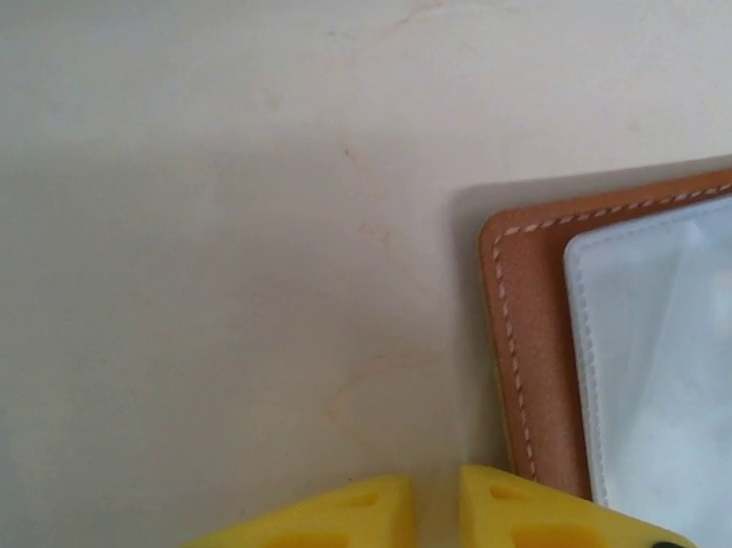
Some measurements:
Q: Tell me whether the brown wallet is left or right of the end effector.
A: Right
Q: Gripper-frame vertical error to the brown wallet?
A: 4.3 cm up
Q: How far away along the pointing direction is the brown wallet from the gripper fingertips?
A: About 0.9 cm
